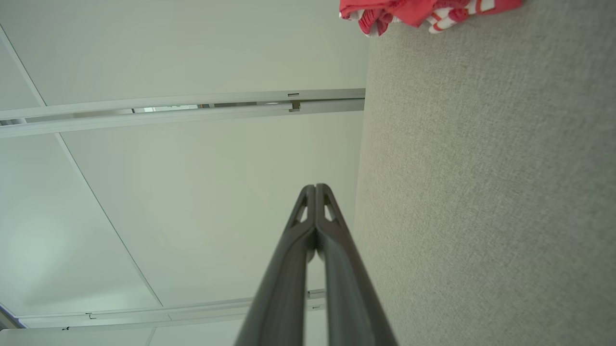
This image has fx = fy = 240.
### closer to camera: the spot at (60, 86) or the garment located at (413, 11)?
the garment located at (413, 11)

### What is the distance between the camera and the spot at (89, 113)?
approximately 685 mm

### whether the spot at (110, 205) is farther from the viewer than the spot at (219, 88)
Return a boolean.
true

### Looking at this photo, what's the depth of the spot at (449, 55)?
approximately 184 mm

